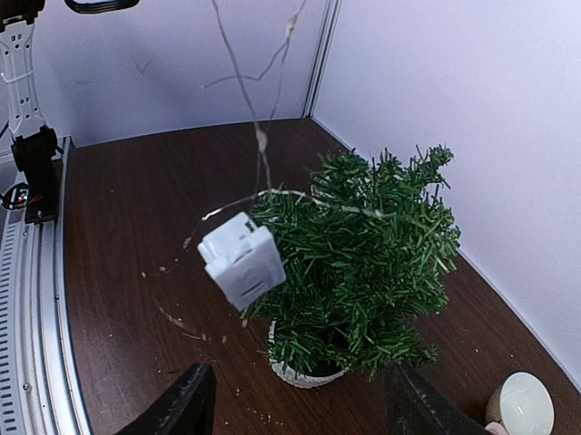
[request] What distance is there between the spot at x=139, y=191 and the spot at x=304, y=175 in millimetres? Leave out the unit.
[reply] 355
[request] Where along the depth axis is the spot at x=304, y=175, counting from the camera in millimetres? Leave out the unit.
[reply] 686
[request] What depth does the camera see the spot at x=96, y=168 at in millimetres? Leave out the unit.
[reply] 562
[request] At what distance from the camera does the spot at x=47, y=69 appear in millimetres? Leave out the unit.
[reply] 490
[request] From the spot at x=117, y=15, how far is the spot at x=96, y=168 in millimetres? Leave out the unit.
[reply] 351
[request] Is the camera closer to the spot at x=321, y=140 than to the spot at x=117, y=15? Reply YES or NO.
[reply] NO
